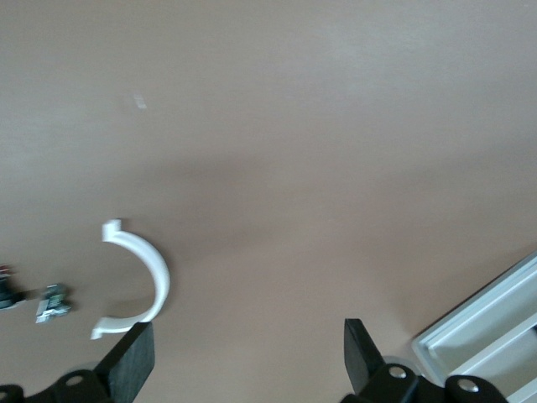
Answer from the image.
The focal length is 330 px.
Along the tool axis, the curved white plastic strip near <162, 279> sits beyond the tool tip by thirty-one centimetres.
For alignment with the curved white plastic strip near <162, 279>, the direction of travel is left.
